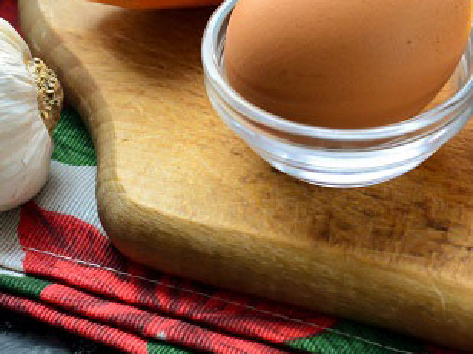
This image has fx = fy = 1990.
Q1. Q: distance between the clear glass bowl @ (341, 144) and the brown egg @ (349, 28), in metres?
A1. 0.030 metres

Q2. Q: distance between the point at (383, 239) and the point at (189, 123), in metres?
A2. 0.059 metres

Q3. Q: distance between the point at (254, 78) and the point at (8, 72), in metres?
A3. 0.064 metres

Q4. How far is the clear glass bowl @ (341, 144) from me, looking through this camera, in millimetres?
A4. 423 millimetres

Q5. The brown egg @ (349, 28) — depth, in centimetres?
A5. 40.7 centimetres

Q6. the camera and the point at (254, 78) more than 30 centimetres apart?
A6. yep

